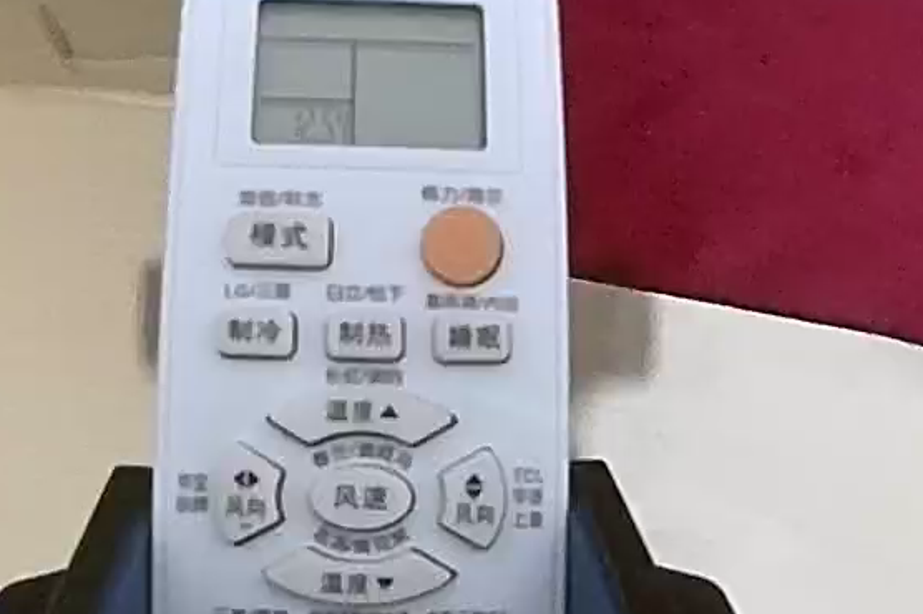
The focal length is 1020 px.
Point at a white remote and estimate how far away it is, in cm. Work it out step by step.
Position in the image: (357, 584)
Endpoints: (158, 429), (566, 436)
Size in the image = √((566 - 158)² + (436 - 429)²) = 408 px
Physical size ≈ 4.5 cm
Distance from the camera = focal length · physical size / size in the image = 1020 · 4.5 / 408 = 11.2 cm
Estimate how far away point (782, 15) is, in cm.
31.4
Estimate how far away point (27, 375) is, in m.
0.28
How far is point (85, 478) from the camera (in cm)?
27.1
